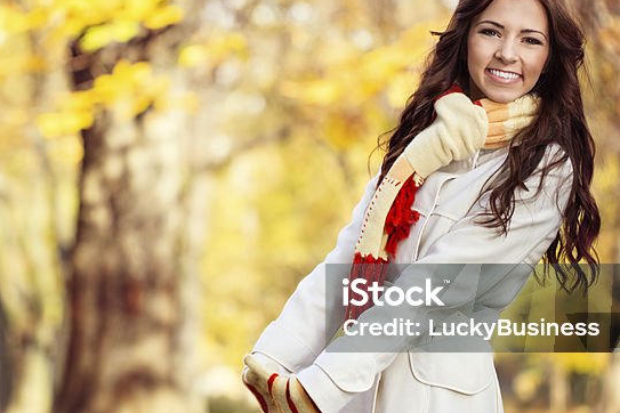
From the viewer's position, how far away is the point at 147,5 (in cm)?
833

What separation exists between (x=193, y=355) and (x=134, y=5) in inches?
246

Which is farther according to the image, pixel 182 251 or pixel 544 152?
pixel 182 251

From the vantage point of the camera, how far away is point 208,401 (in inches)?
1726

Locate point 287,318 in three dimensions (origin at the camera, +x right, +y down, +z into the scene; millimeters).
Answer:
(-50, 245, 3027)

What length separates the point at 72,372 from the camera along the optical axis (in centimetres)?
1187

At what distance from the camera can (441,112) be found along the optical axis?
2977 mm

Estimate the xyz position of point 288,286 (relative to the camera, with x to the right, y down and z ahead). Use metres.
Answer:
(-0.46, 1.71, 29.46)

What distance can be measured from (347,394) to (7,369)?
69.6 ft

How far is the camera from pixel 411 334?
112 inches

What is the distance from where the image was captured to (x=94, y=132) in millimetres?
11763

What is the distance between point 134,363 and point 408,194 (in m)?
9.03

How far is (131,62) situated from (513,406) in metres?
34.7

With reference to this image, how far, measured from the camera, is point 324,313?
10.1 ft

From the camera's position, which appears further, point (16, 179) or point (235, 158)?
point (16, 179)

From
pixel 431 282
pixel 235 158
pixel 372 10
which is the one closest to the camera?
pixel 431 282

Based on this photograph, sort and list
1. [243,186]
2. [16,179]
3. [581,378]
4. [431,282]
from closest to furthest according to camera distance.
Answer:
[431,282] < [16,179] < [243,186] < [581,378]

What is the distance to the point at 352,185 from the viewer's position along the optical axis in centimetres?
1476

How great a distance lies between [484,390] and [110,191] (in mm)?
9053

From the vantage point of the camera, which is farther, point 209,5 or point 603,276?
point 209,5

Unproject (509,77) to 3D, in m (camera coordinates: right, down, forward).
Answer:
(0.44, -0.28, 3.07)

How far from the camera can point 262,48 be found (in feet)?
51.4

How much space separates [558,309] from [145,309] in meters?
8.56
